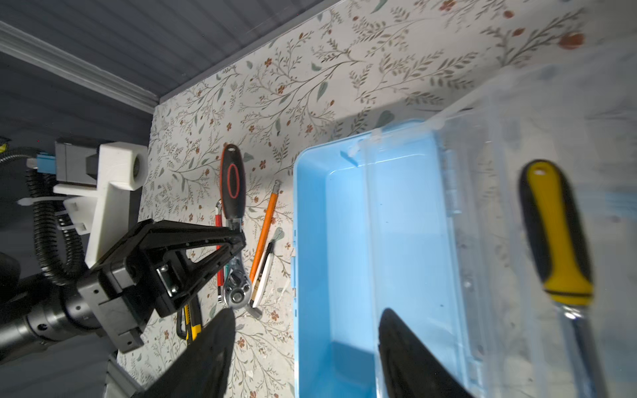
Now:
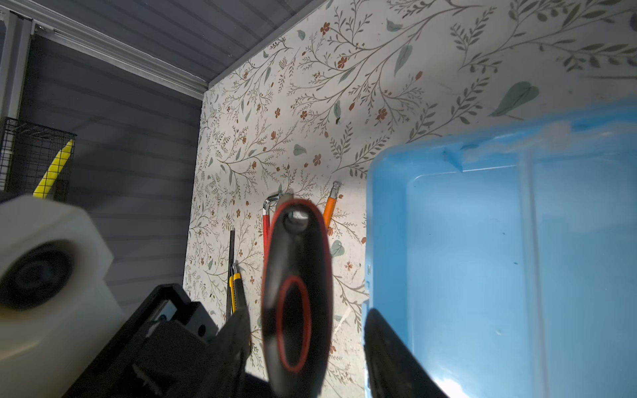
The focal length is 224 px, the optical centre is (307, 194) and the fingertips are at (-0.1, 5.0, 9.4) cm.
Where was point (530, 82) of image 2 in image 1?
[390, 111]
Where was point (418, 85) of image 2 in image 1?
[331, 109]
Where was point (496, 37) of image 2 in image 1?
[373, 82]
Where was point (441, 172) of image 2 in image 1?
[345, 168]
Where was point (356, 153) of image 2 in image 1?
[292, 158]
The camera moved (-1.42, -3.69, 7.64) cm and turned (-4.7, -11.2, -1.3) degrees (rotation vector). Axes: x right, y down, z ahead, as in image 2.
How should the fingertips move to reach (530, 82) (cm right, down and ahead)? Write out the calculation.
In image 1: (390, 111)
Lens distortion: small
With the camera's turn undone = (390, 111) rotated by (4.7, 11.2, 1.3) degrees = (451, 82)
Parallax in x = 451 - 530 = -79 px
Pixels from centre = 451 - 307 = 144 px
Depth = (focal length * move right - pixels from centre * move ahead) / parallax = (224 * (-1.42) - 144 * 7.64) / (-79) = (-318.08 - 1100.16) / (-79) = -1418.24 / (-79) = 18.0 cm
Right of the camera ~ 18.1 cm
Down from the camera ~ -8.4 cm
From the fingertips = (right, down, depth) - fingertips = (18.1, -8.4, 18.0) - (-0.1, 5.0, 9.4) = (18.2, -13.4, 8.6) cm
Would closing now pinch that exact spot? no
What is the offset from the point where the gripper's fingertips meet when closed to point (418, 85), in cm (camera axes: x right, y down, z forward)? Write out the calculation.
In image 1: (331, 109)
Lens distortion: small
With the camera's turn undone = (331, 109) rotated by (4.7, 11.2, 1.3) degrees = (381, 84)
Parallax in x = 381 - 418 = -37 px
Pixels from centre = 381 - 307 = 74 px
Depth = (focal length * move right - pixels from centre * move ahead) / parallax = (224 * (-1.42) - 74 * 7.64) / (-37) = (-318.08 - 565.36) / (-37) = -883.44 / (-37) = 23.9 cm
Right of the camera ~ 12.0 cm
Down from the camera ~ -10.9 cm
From the fingertips = (right, down, depth) - fingertips = (12.0, -10.9, 23.9) - (-0.1, 5.0, 9.4) = (12.1, -15.9, 14.5) cm
Would closing now pinch that exact spot? no
